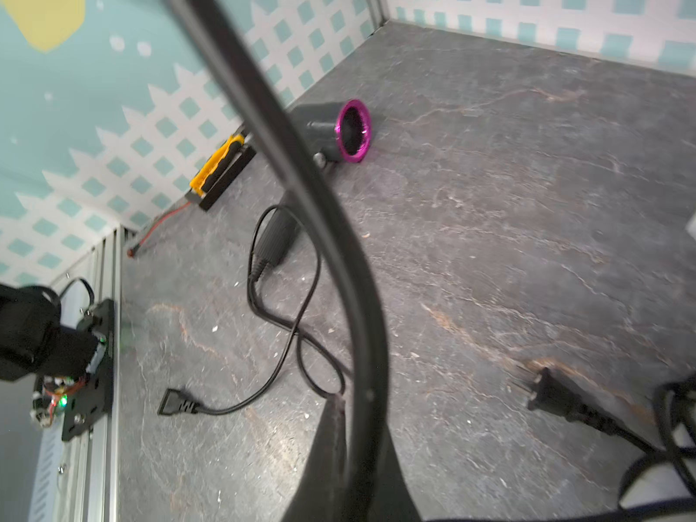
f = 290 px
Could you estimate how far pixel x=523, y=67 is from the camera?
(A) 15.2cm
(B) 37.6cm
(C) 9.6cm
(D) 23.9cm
B
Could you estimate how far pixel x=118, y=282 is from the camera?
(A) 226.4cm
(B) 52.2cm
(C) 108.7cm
B
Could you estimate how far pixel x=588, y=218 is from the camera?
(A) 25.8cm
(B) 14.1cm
A
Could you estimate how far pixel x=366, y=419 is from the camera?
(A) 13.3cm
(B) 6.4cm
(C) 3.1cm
B
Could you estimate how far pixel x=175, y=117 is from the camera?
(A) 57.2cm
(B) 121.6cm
A
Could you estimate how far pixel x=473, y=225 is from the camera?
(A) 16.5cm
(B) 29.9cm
B
